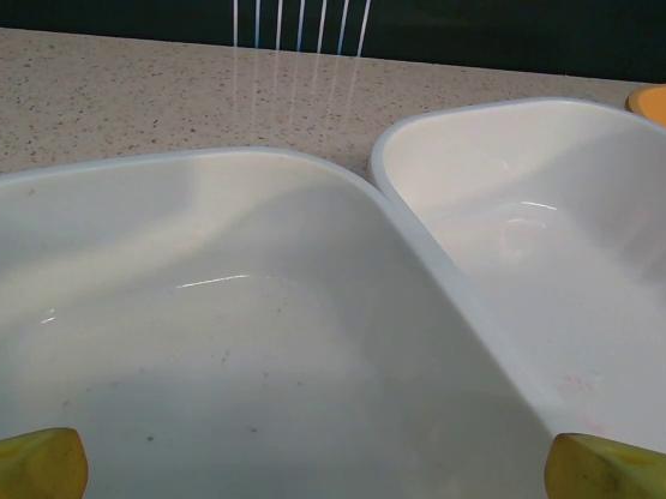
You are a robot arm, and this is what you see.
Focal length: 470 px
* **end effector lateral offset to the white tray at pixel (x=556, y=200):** 14 cm right
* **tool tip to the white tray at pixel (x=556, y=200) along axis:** 20 cm
